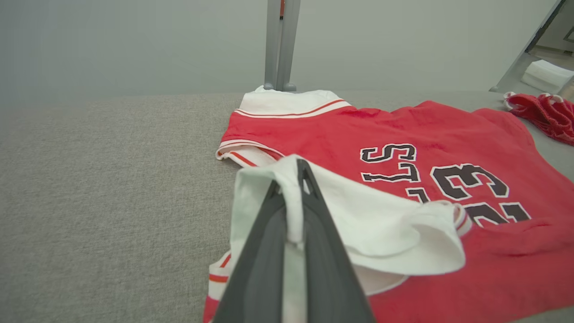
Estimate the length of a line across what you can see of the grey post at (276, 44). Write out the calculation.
True size ≈ 7.8 cm
Endpoints: (266, 44), (294, 45)
Apparent size = sqrt((294 - 266)^2 + (45 - 44)^2) = 28 px
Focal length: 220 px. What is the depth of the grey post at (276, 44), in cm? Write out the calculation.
Distance = focal length * true size / apparent size = 220 * 7.8 / 28 = 61.3 cm
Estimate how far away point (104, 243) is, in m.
0.15
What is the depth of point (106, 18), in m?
0.44
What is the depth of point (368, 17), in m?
0.59
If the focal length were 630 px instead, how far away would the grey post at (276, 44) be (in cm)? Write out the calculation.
Distance = focal length * true size / apparent size = 630 * 7.8 / 28 = 175.5 cm
